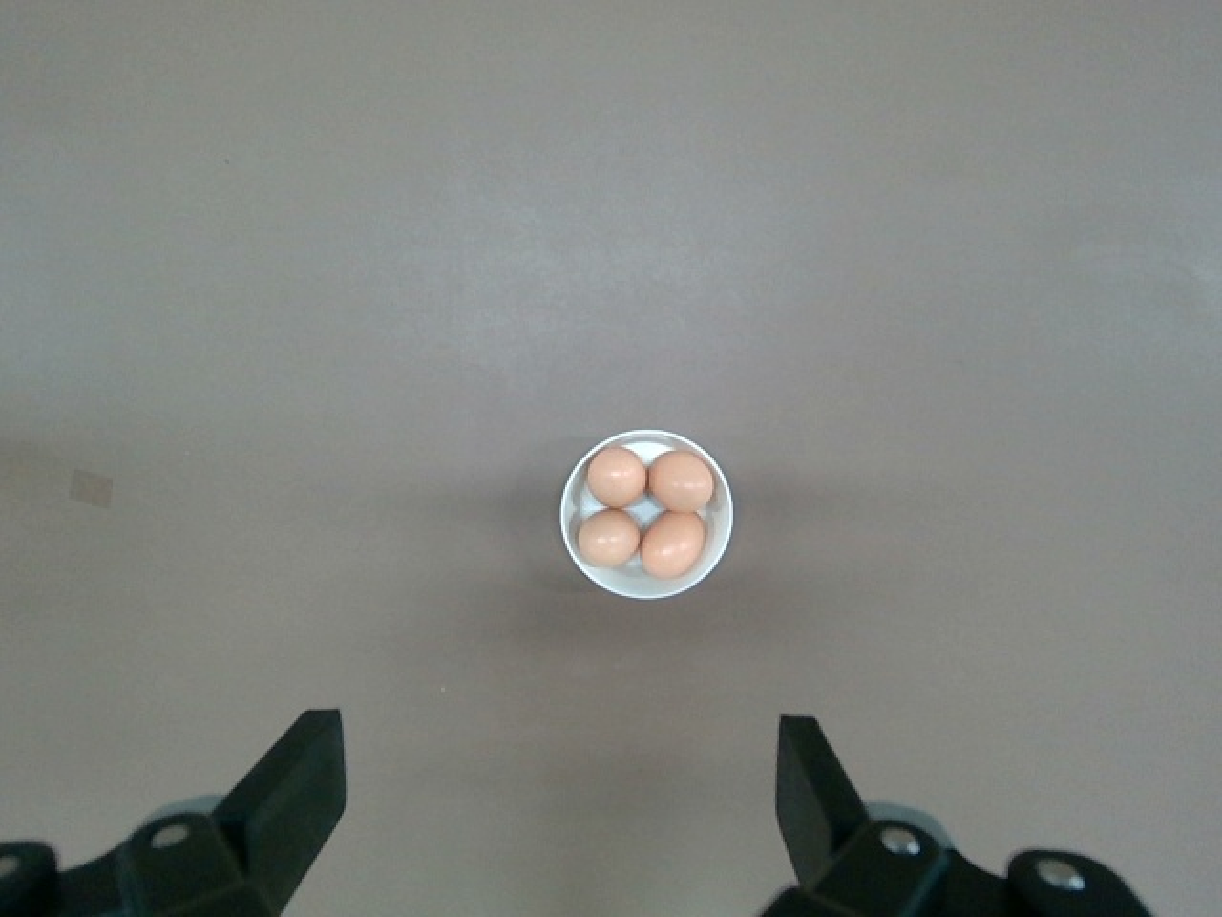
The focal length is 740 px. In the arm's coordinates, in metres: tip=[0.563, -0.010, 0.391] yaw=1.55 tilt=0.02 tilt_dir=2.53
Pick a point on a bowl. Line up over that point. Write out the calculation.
Bowl: pixel (625, 581)
Going straight down, the gripper lands at: (590, 492)
Error right in the image ≈ 0.023 m
Error up in the image ≈ -0.063 m
Image right, in the arm's axes = (cos(yaw), sin(yaw)) = (cos(1.55), sin(1.55)) = (0.021, 1.000)
Image up, in the arm's axes = (-sin(yaw), cos(yaw)) = (-1.000, 0.021)
Move = error right × image right + error up × image up = 0.023 × (0.021, 1.000) + (-0.063) × (-1.000, 0.021) = (0.063, 0.022) m
New position = tip + move = (0.563, -0.010) + (0.063, 0.022) = (0.626, 0.012) m
Distance to move = √(0.063² + 0.022²) = 0.067 m
Lined up to begin with (within 0.02 m)? 0.067 ≥ 0.02, so no
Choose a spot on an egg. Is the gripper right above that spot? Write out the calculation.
Egg: pixel (673, 545)
Going straight down, the gripper lands at: (590, 492)
Error right in the image ≈ 0.057 m
Error up in the image ≈ -0.035 m
Image right, in the arm's axes = (cos(yaw), sin(yaw)) = (cos(1.55), sin(1.55)) = (0.021, 1.000)
Image up, in the arm's axes = (-sin(yaw), cos(yaw)) = (-1.000, 0.021)
Move = error right × image right + error up × image up = 0.057 × (0.021, 1.000) + (-0.035) × (-1.000, 0.021) = (0.036, 0.056) m
New position = tip + move = (0.563, -0.010) + (0.036, 0.056) = (0.599, 0.046) m
Distance to move = √(0.036² + 0.056²) = 0.067 m
Lined up (within 0.02 m)? 0.067 ≥ 0.02, so no
